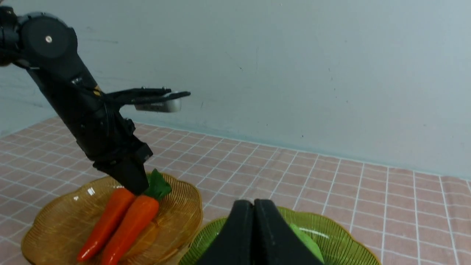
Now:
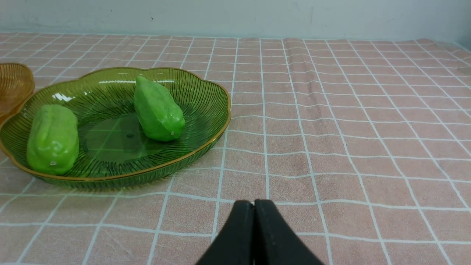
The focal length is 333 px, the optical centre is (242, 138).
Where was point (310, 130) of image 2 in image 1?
out of view
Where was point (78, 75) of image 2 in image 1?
[233, 194]
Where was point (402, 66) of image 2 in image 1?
out of view
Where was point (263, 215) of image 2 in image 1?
on the gripper
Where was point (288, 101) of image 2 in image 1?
out of view
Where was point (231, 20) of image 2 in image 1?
[383, 148]
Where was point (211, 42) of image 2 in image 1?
[359, 168]
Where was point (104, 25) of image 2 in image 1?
[259, 135]
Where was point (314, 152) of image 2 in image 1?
out of view
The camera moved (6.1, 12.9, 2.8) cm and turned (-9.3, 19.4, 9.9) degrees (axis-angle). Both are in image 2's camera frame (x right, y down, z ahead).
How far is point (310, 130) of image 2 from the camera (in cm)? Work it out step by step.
In image 1: out of view, so can't triangulate
Depth by eye ≈ 43.9 cm
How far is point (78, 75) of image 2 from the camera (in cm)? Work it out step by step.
In image 1: (233, 194)
Lens distortion: small
Corrected for the turn = (233, 194) rotated by (9.3, -19.4, -9.9) degrees = (122, 152)
Parallax in y = 152 − 75 = 77 px
Pixels from centre = 152 − 138 = 14 px
Depth = (focal length × move down − pixels from centre × move ahead) / parallax = (333 × 12.9 − 14 × 2.8) / 77 = (4295.7 − 39.2) / 77 = 4256.5 / 77 = 55.3 cm
